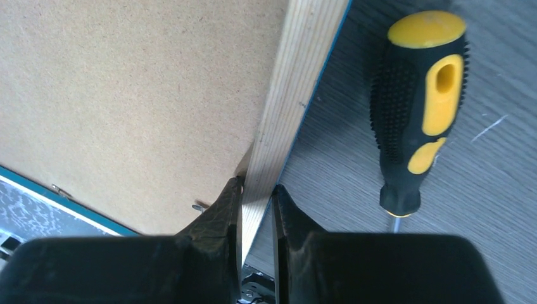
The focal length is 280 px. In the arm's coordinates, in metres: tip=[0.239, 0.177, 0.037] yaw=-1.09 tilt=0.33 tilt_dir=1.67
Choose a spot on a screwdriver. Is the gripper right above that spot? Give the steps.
Screwdriver: at (420, 80)
Going straight down, the gripper lands at: (259, 188)
Error right in the image ≈ 0.056 m
Error up in the image ≈ 0.072 m
Image right, in the arm's axes = (cos(yaw), sin(yaw)) = (cos(-1.09), sin(-1.09)) = (0.462, -0.887)
Image up, in the arm's axes = (-sin(yaw), cos(yaw)) = (0.887, 0.462)
Move = error right · image right + error up · image up = 0.056 · (0.462, -0.887) + 0.072 · (0.887, 0.462) = (0.090, -0.016) m
Target = tip + move = (0.239, 0.177) + (0.090, -0.016) = (0.329, 0.161) m
Length of the move = √(0.090² + (-0.016)²) = 0.091 m
Lined up (within 0.02 m)? 0.091 ≥ 0.02, so no
